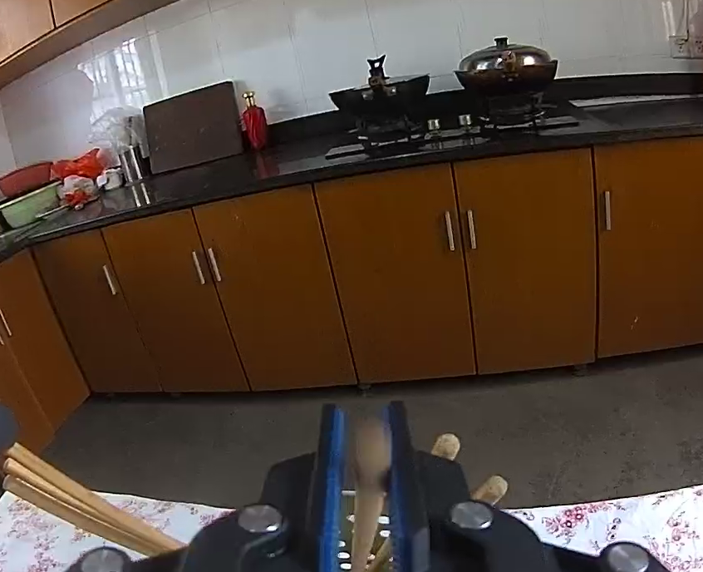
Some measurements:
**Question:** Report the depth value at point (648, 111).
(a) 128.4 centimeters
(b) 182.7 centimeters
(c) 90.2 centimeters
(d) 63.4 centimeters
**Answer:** a

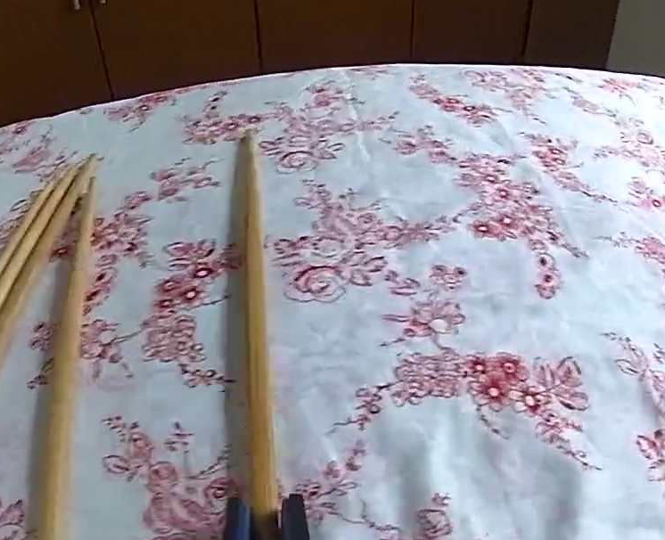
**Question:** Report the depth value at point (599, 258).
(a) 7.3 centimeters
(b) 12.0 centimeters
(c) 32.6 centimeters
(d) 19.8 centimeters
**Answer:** d

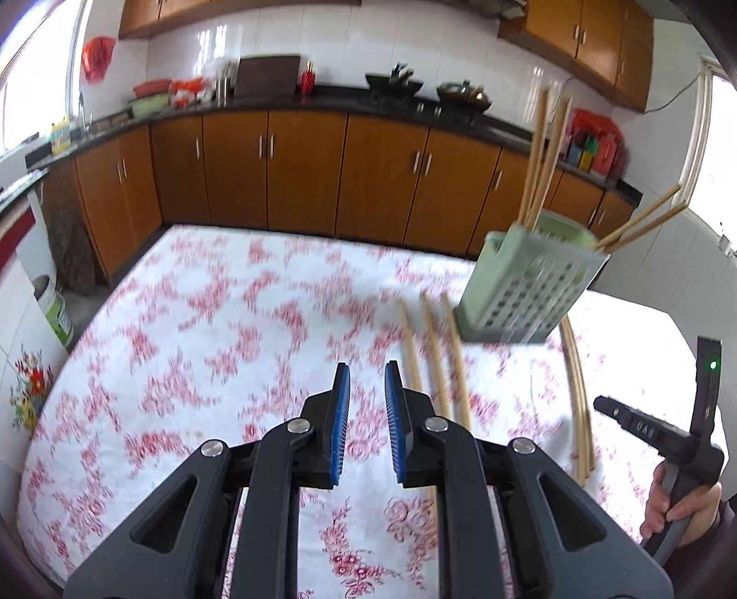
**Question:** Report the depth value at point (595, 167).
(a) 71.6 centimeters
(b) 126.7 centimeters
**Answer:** b

